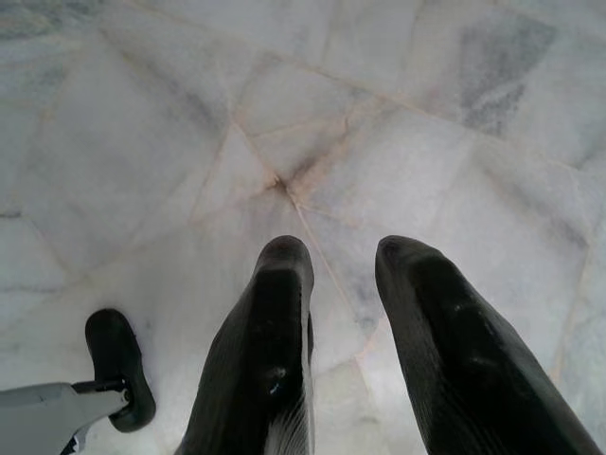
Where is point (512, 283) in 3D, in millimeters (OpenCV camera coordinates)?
(369, 108, 672)

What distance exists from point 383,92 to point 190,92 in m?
0.350

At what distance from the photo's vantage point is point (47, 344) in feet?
2.094

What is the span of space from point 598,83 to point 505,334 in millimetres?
890

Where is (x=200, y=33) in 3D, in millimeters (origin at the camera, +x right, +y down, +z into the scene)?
(-191, -350, 704)

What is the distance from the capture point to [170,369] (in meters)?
0.639

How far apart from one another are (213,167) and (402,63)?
1.304 feet

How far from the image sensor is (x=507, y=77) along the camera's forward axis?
715 mm

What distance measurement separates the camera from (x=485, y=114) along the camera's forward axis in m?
0.703

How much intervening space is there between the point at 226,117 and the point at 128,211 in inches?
9.44

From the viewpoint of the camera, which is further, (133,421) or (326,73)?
(326,73)

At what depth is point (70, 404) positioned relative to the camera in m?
0.431

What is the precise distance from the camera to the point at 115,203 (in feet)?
2.175

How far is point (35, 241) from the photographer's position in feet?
2.143

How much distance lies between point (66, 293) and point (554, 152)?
902 millimetres

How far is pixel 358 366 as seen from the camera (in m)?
0.641

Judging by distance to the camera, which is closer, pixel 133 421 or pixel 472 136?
pixel 133 421

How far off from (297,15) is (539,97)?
1.569 ft

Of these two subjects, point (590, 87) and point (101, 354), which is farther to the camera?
point (590, 87)

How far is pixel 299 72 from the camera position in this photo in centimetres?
69.9

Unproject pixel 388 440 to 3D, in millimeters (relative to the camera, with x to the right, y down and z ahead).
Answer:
(141, 361, 632)
